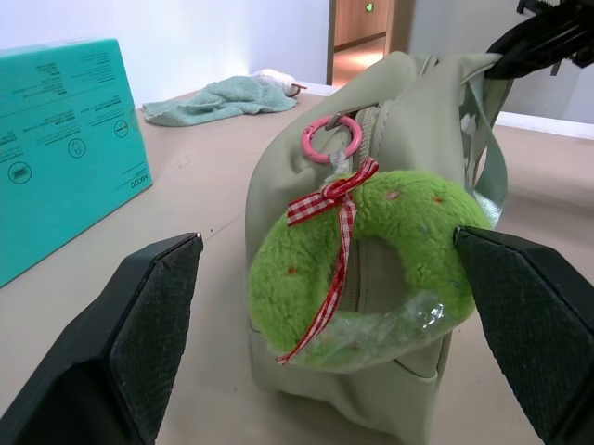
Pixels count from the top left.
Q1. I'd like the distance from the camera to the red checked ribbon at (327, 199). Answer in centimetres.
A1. The depth is 11.2 centimetres.

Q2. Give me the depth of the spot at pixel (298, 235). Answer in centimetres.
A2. Close to 11.5 centimetres.

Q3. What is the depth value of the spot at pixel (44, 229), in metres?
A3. The depth is 0.313 metres.

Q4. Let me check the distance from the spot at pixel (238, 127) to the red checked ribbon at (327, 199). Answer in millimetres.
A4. 523 millimetres or so.

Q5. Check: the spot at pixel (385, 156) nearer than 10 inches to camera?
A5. yes

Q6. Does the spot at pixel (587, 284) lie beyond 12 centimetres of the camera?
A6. no

